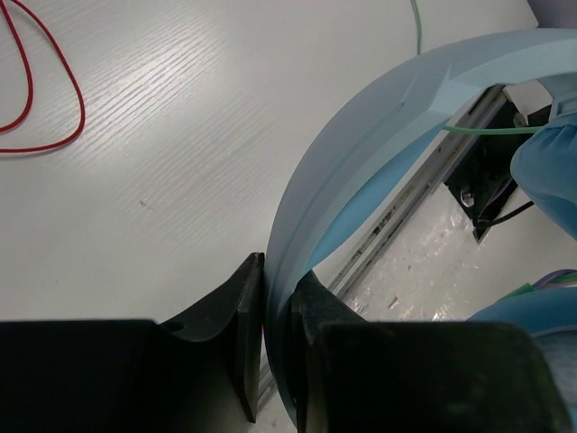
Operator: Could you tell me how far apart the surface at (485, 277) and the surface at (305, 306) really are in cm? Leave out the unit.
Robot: 49.9
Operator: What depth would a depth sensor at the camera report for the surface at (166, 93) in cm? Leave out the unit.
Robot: 33.0
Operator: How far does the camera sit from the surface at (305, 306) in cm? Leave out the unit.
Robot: 8.9
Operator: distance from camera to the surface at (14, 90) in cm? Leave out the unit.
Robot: 28.1
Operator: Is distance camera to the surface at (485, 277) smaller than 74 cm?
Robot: Yes.
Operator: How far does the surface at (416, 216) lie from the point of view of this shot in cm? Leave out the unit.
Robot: 45.1
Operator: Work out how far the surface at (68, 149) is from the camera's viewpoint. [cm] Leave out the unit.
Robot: 29.4
